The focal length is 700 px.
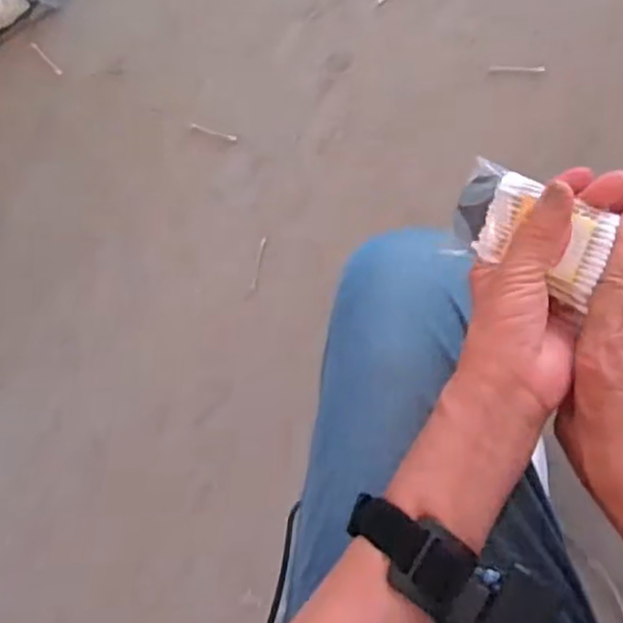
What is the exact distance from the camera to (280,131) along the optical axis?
0.955 meters

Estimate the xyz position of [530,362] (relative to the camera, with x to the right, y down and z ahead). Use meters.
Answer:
(0.118, 0.026, 0.370)

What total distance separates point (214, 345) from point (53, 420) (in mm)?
251

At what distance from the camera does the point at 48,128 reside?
1.013 m

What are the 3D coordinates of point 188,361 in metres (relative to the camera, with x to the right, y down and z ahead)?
(-0.162, 0.061, 0.975)

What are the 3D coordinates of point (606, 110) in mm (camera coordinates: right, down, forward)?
(388, -264, 857)

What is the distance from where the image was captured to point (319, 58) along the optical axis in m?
0.938

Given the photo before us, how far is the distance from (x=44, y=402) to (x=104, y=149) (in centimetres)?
36.1

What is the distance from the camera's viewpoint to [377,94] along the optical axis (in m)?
0.936

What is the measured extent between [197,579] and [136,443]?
0.199m

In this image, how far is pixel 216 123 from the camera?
0.973 m

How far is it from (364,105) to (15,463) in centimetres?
69.1

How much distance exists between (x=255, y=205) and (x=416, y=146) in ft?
0.781

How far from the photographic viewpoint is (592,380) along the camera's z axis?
1.221ft

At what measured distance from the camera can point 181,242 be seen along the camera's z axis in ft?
3.189

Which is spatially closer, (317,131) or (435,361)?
(435,361)

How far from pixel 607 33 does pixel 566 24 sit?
54 mm

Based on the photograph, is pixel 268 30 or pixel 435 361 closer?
pixel 435 361

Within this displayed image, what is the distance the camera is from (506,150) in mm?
920

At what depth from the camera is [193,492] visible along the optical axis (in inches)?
39.36
